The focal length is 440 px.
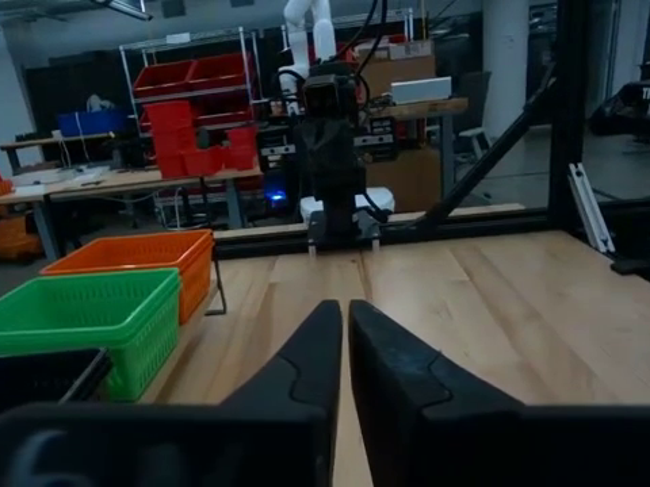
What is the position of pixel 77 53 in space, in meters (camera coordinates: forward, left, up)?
(4.510, 2.605, 2.003)

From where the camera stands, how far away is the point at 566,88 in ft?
2.199

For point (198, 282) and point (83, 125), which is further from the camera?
point (83, 125)

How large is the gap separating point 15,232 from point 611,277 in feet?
14.168

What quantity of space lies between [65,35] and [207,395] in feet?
17.553

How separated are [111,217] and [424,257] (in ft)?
15.790

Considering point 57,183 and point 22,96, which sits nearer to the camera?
point 57,183

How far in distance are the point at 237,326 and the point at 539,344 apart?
329 mm

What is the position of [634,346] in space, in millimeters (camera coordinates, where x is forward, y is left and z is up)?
(416, -290, -97)

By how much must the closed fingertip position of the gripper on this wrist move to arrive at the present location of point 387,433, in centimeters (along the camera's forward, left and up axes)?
(-3.5, -0.4, -1.2)

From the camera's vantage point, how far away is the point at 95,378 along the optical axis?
26.4 cm

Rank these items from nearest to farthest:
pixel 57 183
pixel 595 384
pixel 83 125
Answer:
pixel 595 384
pixel 57 183
pixel 83 125

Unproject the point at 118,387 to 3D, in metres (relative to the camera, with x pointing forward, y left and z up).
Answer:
(0.322, 0.156, -0.109)

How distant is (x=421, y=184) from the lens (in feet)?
8.214

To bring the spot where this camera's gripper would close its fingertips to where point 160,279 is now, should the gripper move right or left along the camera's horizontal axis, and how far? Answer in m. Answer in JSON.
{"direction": "left", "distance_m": 0.162}

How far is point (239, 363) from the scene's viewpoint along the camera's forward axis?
44.9cm

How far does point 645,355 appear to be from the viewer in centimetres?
40.4

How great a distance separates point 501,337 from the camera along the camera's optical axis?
451 mm

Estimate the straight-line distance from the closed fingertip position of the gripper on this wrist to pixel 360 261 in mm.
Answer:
589

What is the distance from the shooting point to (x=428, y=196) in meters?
2.524

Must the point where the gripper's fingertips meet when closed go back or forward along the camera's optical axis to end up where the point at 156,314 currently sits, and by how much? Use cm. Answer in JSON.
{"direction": "forward", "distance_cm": 24.9}

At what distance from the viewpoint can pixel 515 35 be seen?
4.738m

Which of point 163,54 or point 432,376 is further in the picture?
point 163,54

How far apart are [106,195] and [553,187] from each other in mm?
2195

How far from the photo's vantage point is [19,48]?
4.447 m

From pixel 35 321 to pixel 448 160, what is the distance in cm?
228.3

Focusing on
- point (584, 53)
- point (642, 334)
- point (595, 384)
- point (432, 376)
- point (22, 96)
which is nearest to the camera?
point (432, 376)
